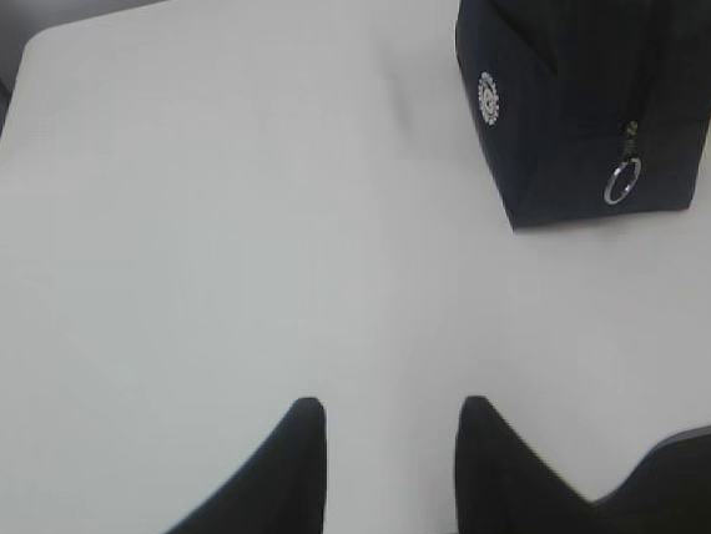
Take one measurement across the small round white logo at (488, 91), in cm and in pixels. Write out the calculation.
True size ≈ 2.9 cm
Endpoints: (488, 72), (488, 124)
Apparent size = 124 − 72 = 52 px
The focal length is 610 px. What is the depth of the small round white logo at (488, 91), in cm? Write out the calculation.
Distance from the camera = focal length × true size ÷ apparent size = 610 × 2.9 ÷ 52 = 34.0 cm
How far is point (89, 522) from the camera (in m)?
0.298
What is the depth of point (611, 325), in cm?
30.7
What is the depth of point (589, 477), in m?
0.267
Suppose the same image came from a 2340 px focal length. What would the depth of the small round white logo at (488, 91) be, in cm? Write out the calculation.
Distance from the camera = focal length × true size ÷ apparent size = 2340 × 2.9 ÷ 52 = 130.5 cm
